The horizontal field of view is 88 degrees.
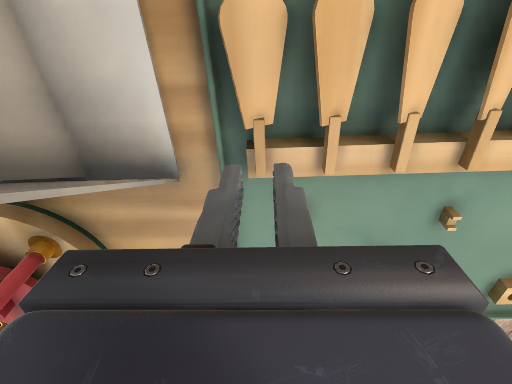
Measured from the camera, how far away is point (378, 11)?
0.168 m

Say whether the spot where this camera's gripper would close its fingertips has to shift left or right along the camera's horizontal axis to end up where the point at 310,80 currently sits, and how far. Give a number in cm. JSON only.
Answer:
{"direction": "right", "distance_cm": 3.8}

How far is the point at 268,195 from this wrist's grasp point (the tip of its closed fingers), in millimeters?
88

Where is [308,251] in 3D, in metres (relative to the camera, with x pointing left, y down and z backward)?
(-0.015, 0.017, -0.075)

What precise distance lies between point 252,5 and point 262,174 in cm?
10.6

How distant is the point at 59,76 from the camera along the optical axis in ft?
0.647

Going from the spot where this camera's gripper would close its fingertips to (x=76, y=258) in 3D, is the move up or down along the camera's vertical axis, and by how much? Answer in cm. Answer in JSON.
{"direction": "down", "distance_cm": 2.8}

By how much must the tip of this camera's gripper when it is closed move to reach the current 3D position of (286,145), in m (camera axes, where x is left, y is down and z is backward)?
(-0.022, -0.027, -0.042)

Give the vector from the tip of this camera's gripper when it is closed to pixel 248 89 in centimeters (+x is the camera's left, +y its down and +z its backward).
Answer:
(0.6, -5.8, -0.8)

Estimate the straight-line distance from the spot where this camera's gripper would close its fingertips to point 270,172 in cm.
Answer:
5.3

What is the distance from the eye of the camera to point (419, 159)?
0.206 metres

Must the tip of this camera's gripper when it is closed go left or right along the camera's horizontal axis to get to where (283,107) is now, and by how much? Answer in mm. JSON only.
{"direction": "right", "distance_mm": 20}

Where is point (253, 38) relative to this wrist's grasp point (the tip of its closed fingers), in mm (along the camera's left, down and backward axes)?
(3, -83, 4)

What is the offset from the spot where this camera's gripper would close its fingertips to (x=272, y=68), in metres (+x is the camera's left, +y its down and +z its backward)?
(-0.009, -0.072, -0.010)

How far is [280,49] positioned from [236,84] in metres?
0.037

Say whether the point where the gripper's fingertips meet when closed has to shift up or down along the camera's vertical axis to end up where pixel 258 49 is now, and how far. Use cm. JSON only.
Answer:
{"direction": "up", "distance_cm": 7.9}

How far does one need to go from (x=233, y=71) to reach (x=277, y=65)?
0.032 m

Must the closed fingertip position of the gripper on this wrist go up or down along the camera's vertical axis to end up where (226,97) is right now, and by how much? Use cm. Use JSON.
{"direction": "up", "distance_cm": 6.2}

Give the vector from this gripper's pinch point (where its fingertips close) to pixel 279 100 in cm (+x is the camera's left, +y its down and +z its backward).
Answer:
(-1.6, -6.0, -3.7)

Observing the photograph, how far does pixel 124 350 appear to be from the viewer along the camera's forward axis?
53mm
